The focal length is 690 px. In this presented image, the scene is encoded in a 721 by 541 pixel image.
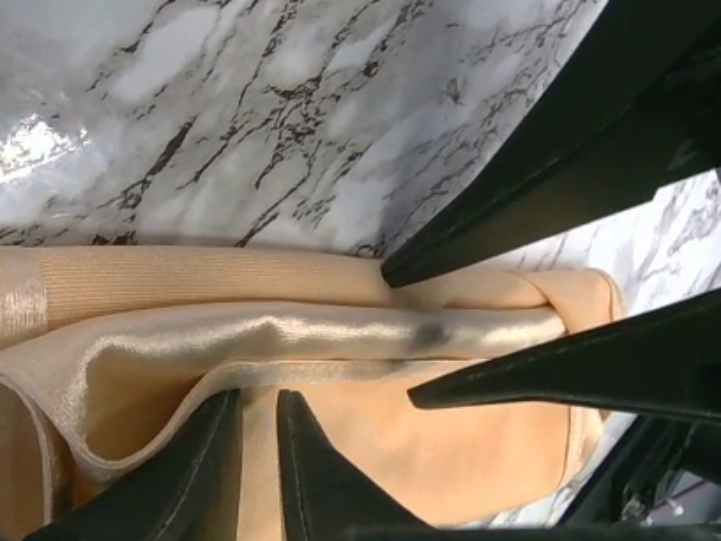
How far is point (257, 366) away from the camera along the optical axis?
141 mm

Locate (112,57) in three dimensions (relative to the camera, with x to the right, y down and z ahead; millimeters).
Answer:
(-40, -34, 110)

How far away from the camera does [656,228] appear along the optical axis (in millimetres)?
338

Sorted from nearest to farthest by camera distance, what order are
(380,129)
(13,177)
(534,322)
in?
(13,177)
(380,129)
(534,322)

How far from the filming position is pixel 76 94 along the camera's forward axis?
0.107m

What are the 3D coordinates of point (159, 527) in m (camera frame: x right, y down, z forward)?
(-0.022, 0.028, 0.073)

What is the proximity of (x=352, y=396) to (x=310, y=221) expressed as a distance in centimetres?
4.8

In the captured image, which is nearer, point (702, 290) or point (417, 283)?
point (417, 283)

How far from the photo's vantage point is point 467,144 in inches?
7.73

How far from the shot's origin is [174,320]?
12.1 cm

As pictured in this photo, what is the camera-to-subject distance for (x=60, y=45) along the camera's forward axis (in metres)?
0.103

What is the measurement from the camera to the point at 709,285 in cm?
44.6

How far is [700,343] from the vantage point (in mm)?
107

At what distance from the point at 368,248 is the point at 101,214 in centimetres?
7.6

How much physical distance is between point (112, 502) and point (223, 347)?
0.166ft

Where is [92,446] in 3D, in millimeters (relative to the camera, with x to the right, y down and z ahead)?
(-42, 28, 104)

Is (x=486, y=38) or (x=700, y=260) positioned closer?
(x=486, y=38)

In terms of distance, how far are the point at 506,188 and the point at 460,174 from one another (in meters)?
0.057

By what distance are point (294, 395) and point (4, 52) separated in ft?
0.259

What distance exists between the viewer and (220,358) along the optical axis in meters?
0.130

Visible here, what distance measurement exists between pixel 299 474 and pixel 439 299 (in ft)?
0.350

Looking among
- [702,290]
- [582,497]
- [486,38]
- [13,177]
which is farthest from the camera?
[702,290]

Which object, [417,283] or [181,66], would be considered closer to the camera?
[181,66]
